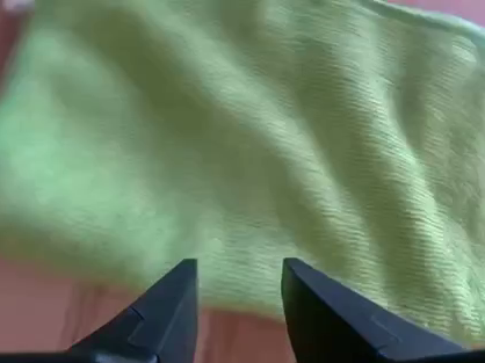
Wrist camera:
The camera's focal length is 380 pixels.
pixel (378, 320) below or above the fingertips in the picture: below
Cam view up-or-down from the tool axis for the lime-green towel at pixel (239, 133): up
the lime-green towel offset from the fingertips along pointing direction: 6.0 cm
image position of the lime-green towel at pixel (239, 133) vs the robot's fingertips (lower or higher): higher
